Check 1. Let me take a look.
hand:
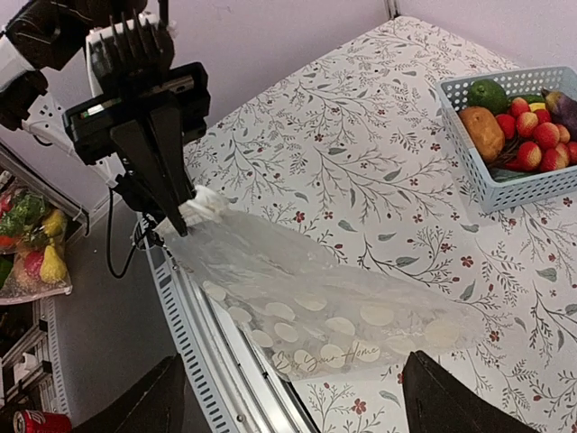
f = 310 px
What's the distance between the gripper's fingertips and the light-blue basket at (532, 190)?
I'd put it at 0.394 m.

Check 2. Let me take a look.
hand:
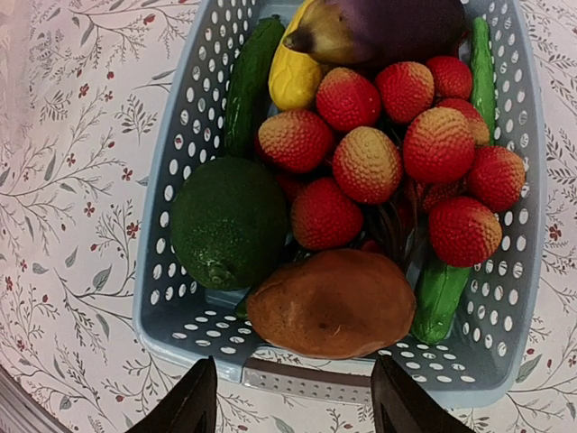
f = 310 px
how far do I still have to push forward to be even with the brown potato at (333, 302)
Something like 0.040 m.

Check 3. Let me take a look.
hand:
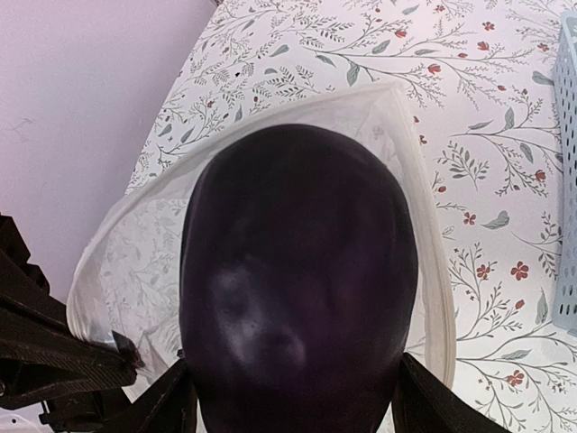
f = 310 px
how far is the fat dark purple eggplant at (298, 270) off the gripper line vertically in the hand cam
Go 0.051 m up.

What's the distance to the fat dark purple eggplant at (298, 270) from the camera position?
I'd say 0.061 m.

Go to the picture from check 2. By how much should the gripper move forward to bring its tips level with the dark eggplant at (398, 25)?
Approx. 0.112 m.

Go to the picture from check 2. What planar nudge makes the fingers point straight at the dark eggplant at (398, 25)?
It needs 0.060 m right and 0.122 m up.

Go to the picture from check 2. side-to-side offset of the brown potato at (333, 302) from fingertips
0.018 m right or so.

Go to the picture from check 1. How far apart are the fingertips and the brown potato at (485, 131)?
About 0.402 m from the brown potato at (485, 131).

